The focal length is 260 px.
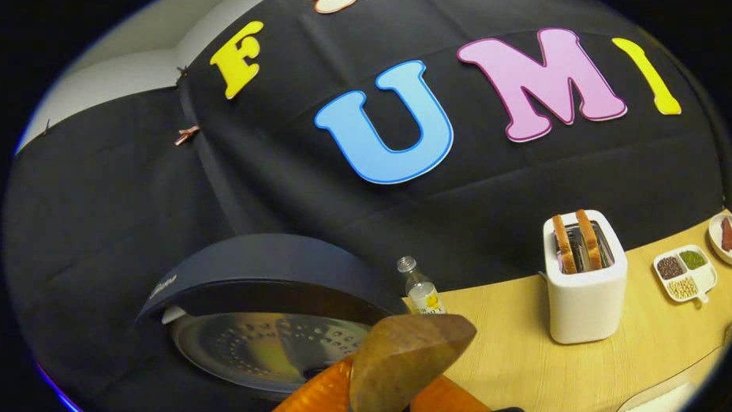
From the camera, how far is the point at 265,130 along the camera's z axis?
68.5 centimetres

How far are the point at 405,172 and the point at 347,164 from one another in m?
0.162

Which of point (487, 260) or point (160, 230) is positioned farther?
point (160, 230)

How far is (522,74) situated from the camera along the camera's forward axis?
40.8 centimetres

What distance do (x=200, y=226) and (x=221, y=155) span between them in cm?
31.5

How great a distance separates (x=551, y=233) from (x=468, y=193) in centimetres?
23.2

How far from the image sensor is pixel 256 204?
0.753 metres

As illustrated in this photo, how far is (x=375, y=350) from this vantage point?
0.064 meters

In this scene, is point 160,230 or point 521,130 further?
point 160,230

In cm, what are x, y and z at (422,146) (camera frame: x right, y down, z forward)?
(12.4, -15.5, 55.0)

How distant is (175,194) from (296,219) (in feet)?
1.805

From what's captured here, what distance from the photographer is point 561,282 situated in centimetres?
24.7

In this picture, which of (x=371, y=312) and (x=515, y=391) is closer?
(x=371, y=312)

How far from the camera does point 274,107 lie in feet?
2.140

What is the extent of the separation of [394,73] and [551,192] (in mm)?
470

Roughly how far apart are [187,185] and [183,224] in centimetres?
17.9

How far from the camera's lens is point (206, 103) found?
2.227 ft

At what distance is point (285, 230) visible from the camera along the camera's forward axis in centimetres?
75.6

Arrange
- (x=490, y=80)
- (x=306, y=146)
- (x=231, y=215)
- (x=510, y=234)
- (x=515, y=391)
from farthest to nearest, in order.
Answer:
(x=231, y=215)
(x=306, y=146)
(x=510, y=234)
(x=490, y=80)
(x=515, y=391)

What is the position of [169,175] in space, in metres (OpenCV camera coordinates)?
(-0.757, -0.170, 0.766)

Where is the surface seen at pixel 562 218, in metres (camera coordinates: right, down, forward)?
(0.322, 0.009, 0.329)

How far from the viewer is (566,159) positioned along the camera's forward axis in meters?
0.429

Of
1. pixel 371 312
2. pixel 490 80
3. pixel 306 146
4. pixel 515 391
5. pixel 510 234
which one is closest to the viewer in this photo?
pixel 371 312
